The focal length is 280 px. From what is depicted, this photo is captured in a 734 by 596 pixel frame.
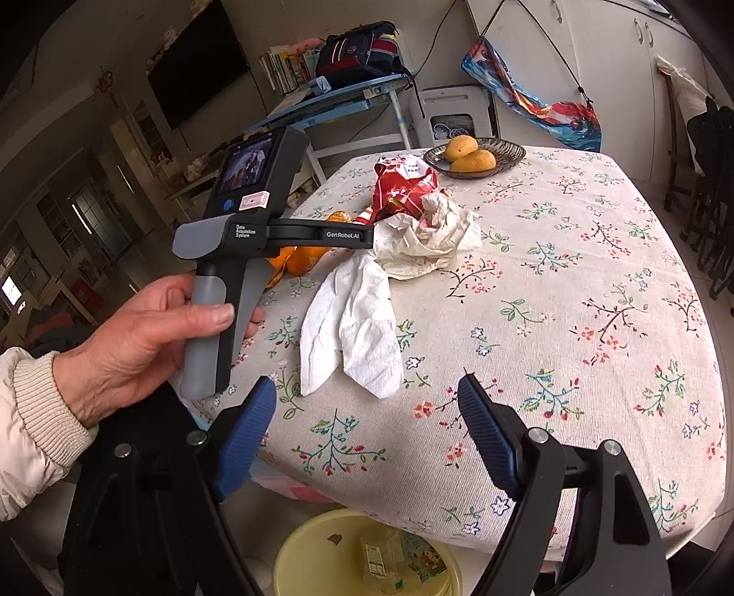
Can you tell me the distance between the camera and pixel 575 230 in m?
0.21

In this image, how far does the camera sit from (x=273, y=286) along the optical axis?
284 mm

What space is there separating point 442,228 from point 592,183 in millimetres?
248

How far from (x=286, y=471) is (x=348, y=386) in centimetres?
7.7

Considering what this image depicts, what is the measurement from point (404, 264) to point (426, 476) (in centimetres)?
16.5

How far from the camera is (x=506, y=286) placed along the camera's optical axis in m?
0.19

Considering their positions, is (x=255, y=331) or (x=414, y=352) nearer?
(x=414, y=352)

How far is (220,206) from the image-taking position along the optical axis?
0.632ft

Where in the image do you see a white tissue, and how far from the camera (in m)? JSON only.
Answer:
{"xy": [353, 326], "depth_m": 0.196}

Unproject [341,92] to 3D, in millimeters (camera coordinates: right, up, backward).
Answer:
(-95, 806, -830)

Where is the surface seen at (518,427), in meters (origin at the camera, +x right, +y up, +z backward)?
(0.050, -0.040, -0.077)

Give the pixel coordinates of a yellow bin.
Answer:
[367, 555]

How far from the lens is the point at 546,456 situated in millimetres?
60

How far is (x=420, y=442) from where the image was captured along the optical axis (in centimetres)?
13.7

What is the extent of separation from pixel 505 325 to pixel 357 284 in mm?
112

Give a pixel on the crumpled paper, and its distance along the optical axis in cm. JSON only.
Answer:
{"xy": [427, 234], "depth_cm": 22.0}

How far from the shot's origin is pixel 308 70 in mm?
1106

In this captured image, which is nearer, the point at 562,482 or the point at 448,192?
the point at 562,482

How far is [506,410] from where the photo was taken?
8.6cm
